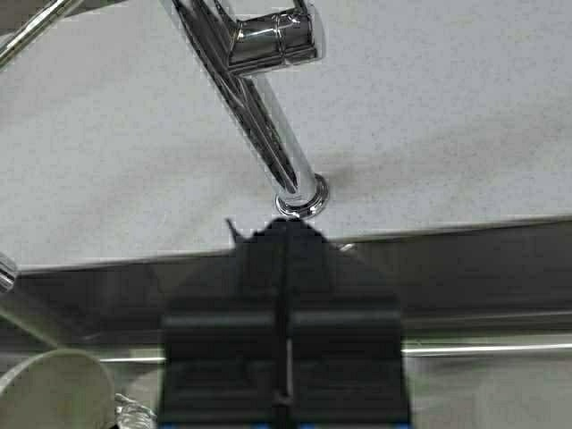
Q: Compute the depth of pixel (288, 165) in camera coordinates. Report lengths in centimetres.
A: 48.7 centimetres
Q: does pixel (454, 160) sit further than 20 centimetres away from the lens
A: yes
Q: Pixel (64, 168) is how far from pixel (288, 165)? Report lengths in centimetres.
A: 35.3 centimetres
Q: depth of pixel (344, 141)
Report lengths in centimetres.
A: 57.5 centimetres
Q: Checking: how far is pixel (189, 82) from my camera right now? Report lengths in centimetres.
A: 71.0 centimetres
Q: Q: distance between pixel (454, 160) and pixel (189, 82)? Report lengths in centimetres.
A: 35.6 centimetres
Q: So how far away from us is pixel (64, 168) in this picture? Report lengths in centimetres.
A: 69.9 centimetres
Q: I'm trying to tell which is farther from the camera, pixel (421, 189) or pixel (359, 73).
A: pixel (359, 73)
